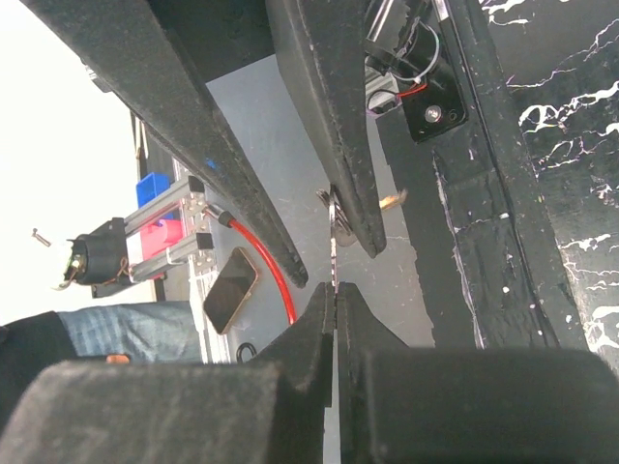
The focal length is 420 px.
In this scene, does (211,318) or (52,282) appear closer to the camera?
(211,318)

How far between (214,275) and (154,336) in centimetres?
29.4

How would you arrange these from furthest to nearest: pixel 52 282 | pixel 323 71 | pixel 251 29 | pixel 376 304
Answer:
1. pixel 52 282
2. pixel 376 304
3. pixel 251 29
4. pixel 323 71

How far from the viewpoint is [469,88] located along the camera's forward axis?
454mm

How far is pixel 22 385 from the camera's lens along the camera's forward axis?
782mm

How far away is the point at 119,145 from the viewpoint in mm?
2308

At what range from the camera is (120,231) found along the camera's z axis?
37.86 inches

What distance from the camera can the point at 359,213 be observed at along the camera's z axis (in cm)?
12.1

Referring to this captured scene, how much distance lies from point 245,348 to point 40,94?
79.96 inches

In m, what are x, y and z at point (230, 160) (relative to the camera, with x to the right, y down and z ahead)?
(-0.019, -0.017, 0.104)

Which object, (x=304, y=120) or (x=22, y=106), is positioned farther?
(x=22, y=106)

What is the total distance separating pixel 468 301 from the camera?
0.445 meters

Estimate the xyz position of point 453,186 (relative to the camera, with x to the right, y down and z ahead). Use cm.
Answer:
(16.3, -5.2, 46.3)

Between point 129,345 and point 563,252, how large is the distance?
84.5cm

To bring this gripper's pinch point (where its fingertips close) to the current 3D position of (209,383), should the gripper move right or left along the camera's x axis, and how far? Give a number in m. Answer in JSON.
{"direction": "left", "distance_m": 0.018}

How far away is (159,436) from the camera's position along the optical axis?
31 mm

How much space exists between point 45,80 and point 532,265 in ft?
7.951

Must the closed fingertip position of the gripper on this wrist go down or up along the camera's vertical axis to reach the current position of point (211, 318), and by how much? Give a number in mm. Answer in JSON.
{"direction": "down", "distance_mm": 132}

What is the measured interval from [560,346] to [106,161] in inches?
90.67

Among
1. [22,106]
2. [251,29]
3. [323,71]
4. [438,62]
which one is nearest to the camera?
[323,71]

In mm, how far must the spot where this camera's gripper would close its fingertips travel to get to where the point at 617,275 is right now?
336

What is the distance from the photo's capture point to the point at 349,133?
0.108 meters

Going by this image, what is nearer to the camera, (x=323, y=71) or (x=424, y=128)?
(x=323, y=71)

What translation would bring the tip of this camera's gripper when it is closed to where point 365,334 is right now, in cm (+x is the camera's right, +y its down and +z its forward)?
(0.2, 0.2, -5.7)

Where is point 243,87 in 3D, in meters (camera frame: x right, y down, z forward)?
(-0.110, -0.244, 0.721)

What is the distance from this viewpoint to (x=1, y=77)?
202.6 centimetres

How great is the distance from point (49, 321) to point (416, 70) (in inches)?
32.67
